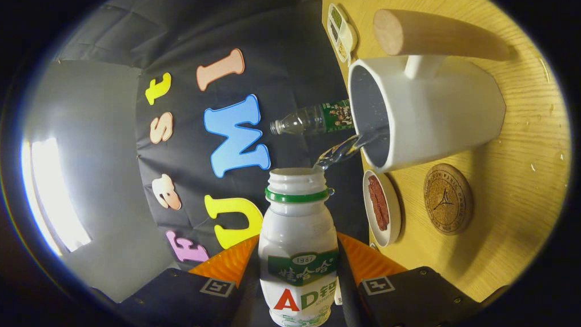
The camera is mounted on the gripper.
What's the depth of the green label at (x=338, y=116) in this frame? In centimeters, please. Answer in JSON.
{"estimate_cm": 31.2}

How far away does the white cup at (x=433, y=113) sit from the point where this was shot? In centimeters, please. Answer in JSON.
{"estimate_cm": 6.3}

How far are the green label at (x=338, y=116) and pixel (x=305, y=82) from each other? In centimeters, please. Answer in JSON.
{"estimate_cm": 53.4}

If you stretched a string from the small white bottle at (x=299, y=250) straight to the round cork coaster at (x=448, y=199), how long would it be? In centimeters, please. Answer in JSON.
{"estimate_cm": 15.0}

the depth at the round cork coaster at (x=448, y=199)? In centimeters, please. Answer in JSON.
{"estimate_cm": 12.9}

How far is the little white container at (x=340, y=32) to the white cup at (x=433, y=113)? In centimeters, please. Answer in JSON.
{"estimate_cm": 43.5}

